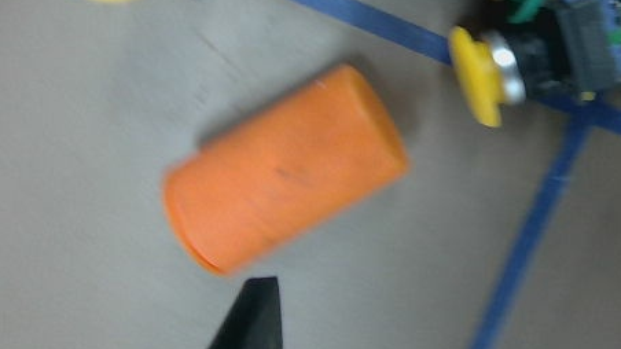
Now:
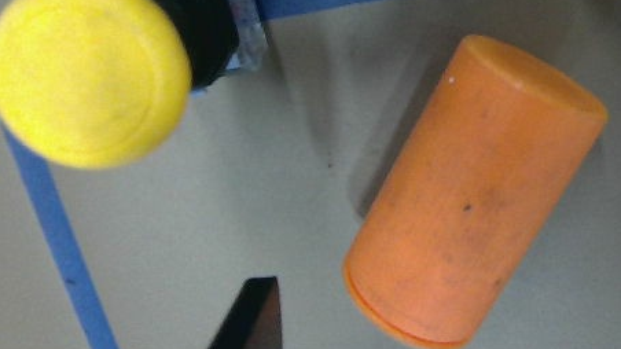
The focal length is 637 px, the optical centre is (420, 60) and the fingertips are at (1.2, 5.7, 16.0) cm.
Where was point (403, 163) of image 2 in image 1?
[257, 124]
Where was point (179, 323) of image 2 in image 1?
[2, 141]
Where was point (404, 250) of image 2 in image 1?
[223, 179]
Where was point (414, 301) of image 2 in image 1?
[207, 219]
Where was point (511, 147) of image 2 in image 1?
[333, 149]
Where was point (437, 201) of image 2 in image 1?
[265, 158]
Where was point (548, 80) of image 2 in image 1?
[383, 123]
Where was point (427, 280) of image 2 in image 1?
[225, 210]
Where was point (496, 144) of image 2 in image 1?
[325, 142]
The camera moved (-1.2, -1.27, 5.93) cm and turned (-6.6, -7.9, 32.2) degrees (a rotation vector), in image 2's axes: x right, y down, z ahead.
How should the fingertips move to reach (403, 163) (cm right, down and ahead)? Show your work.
Same point in image 1: (257, 124)
Lens distortion: small
With the camera's turn undone = (257, 124) rotated by (6.6, 7.9, -32.2) degrees = (382, 104)
Disparity in y = 104 − 163 = -59 px
Pixels from centre = 104 − 60 = 44 px
Depth = (focal length × move down − pixels from centre × move ahead) ÷ disparity = (637 × (-1.27) − 44 × 5.93) ÷ (-59) = (-808.99 − 260.92) ÷ (-59) = -1069.91 ÷ (-59) = 18.1 cm
Right of the camera = (x − centre x) × depth ÷ focal length = (403 − 420) × 18.1 ÷ 637 = -0.5 cm
Down from the camera = (y − centre y) × depth ÷ focal length = (163 − 60) × 18.1 ÷ 637 = 2.9 cm
Offset = (right, down, depth) − fingertips = (-0.5, 2.9, 18.1) − (1.2, 5.7, 16.0) = (-1.7, -2.8, 2.1) cm
Between the fingers? no
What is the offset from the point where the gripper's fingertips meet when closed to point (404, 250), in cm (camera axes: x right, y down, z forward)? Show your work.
Same point in image 1: (223, 179)
Lens distortion: small
With the camera's turn undone = (223, 179) rotated by (6.6, 7.9, -32.2) degrees = (384, 165)
Disparity in y = 165 − 250 = -85 px
Pixels from centre = 165 − 60 = 105 px
Depth = (focal length × move down − pixels from centre × move ahead) ÷ disparity = (637 × (-1.27) − 105 × 5.93) ÷ (-85) = (-808.99 − 622.65) ÷ (-85) = -1431.64 ÷ (-85) = 16.8 cm
Right of the camera = (x − centre x) × depth ÷ focal length = (404 − 420) × 16.8 ÷ 637 = -0.4 cm
Down from the camera = (y − centre y) × depth ÷ focal length = (250 − 60) × 16.8 ÷ 637 = 5.0 cm
Offset = (right, down, depth) − fingertips = (-0.4, 5.0, 16.8) − (1.2, 5.7, 16.0) = (-1.6, -0.7, 0.8) cm
Between the fingers? maybe
